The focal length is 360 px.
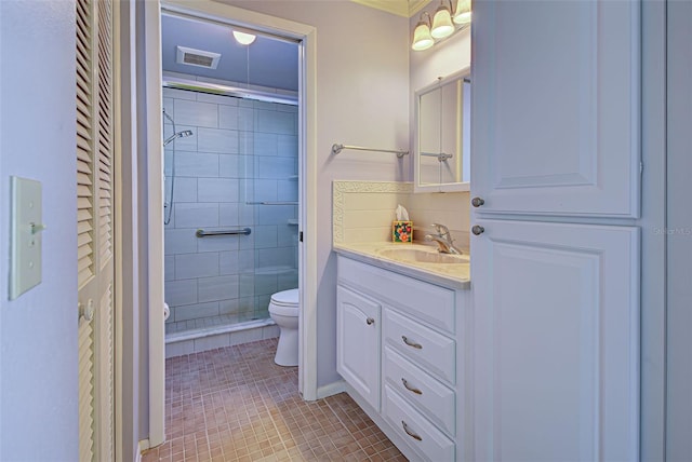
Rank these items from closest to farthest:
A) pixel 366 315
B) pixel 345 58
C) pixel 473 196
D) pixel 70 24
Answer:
pixel 70 24
pixel 473 196
pixel 366 315
pixel 345 58

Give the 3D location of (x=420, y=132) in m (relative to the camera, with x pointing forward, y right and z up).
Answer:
(2.12, 0.44, 0.59)

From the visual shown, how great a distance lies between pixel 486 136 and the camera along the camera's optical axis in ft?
3.63

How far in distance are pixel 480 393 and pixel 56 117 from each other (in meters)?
1.23

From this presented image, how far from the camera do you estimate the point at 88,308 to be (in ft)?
2.48

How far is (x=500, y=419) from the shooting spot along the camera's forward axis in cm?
108

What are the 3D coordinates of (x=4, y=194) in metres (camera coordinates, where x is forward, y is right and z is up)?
(0.30, -0.29, 0.03)

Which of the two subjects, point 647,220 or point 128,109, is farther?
point 128,109

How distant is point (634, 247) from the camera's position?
77 centimetres

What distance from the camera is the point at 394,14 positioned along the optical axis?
7.25 feet

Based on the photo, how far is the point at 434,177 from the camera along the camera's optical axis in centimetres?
204

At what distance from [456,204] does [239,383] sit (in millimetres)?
1688

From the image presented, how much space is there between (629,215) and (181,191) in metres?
3.08

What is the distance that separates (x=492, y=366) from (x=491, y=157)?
0.64m

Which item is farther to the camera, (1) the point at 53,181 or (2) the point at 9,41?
(1) the point at 53,181

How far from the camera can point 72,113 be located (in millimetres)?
537

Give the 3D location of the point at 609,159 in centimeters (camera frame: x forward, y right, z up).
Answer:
(81, 59, 16)

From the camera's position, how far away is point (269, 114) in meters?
3.29

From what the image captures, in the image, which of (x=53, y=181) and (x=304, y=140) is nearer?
(x=53, y=181)

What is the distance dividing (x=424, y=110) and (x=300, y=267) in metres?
1.17

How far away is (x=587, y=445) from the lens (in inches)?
33.9

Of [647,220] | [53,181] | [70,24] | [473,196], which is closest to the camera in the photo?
[53,181]

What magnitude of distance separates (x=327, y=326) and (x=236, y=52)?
211cm
